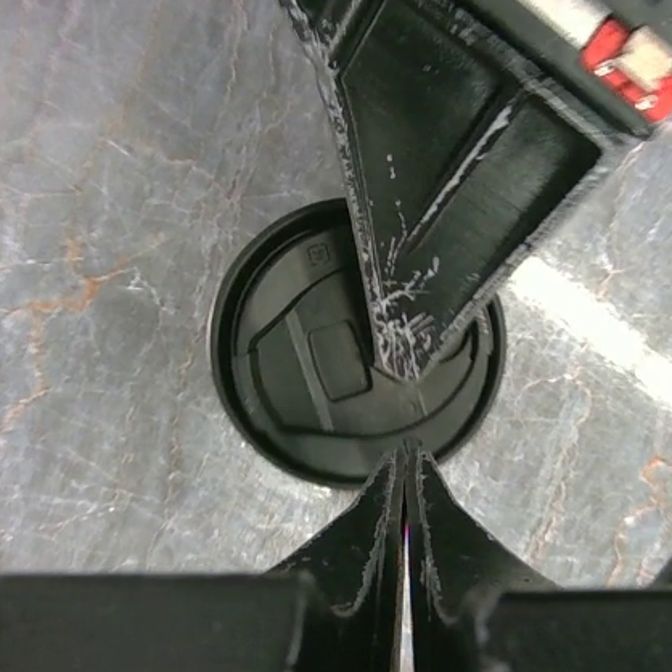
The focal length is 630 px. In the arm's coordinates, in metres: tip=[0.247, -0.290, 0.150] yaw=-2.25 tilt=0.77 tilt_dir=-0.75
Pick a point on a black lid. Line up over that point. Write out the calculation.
Black lid: at (304, 394)
Spot straight below the gripper: (400, 442)
Offset right in the picture: about -0.026 m
Offset up in the picture: about 0.014 m
Picture right, in the arm's axes = (cos(yaw), sin(yaw)) = (cos(-2.25), sin(-2.25)) = (-0.628, -0.778)
Picture up, in the arm's axes = (-sin(yaw), cos(yaw)) = (0.778, -0.628)
Move = offset right * picture right + offset up * picture up = -0.026 * (-0.628, -0.778) + 0.014 * (0.778, -0.628) = (0.027, 0.011) m
Target = tip + move = (0.247, -0.290) + (0.027, 0.011) = (0.274, -0.279) m
Distance to move = sqrt(0.027^2 + 0.011^2) = 0.029 m
Lined up before the move (within 0.02 m)? 0.029 >= 0.02, so no
